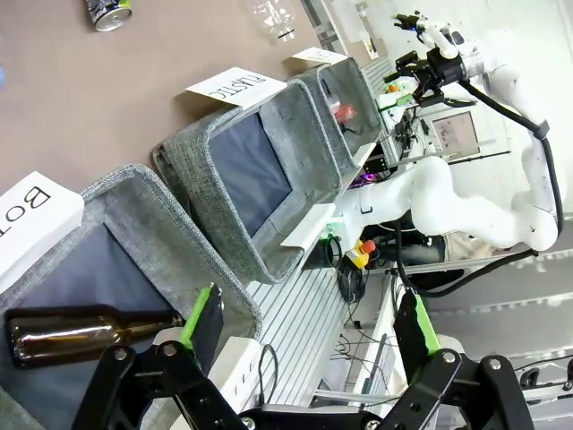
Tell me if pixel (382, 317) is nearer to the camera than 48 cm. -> No.
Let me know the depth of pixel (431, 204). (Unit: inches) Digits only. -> 28.7
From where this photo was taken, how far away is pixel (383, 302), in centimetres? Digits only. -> 108.9
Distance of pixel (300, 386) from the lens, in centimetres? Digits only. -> 78.3
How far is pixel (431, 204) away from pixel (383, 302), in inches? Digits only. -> 19.2
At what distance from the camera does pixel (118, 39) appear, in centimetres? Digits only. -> 34.7
